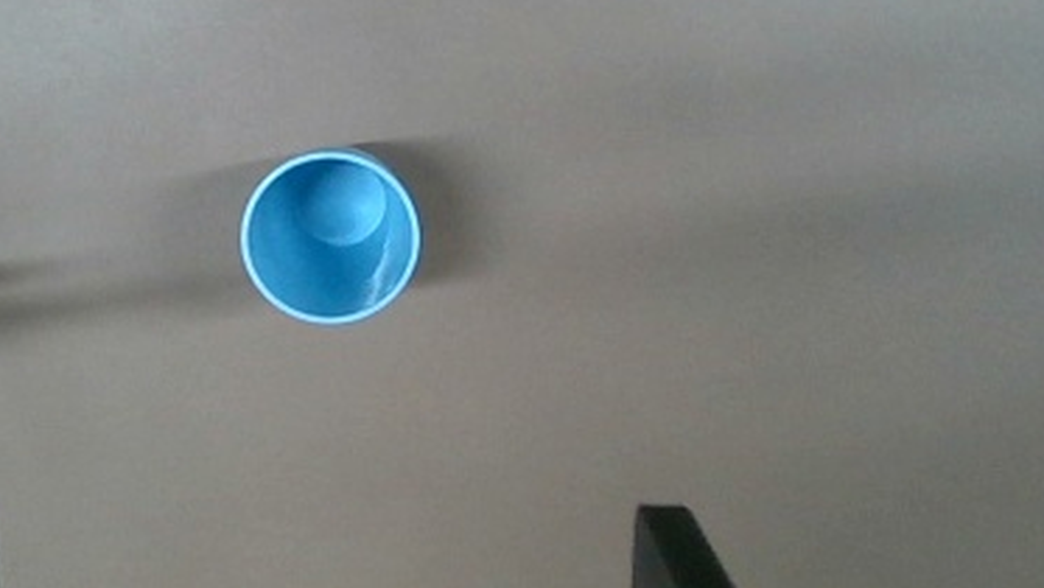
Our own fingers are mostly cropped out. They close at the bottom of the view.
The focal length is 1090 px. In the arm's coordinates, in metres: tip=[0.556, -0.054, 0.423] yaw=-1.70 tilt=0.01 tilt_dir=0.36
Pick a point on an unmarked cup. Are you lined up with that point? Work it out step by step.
Unmarked cup: pixel (328, 239)
Going straight down, the gripper lands at: (371, 212)
Error right in the image ≈ -0.023 m
Error up in the image ≈ -0.014 m
Image right, in the arm's axes = (cos(yaw), sin(yaw)) = (cos(-1.70), sin(-1.70)) = (-0.129, -0.992)
Image up, in the arm's axes = (-sin(yaw), cos(yaw)) = (0.992, -0.129)
Move = error right × image right + error up × image up = -0.023 × (-0.129, -0.992) + (-0.014) × (0.992, -0.129) = (-0.011, 0.025) m
New position = tip + move = (0.556, -0.054) + (-0.011, 0.025) = (0.545, -0.029) m
Length of the move = √((-0.011)² + 0.025²) = 0.027 m
Lined up (within 0.02 m)? 0.027 ≥ 0.02, so no
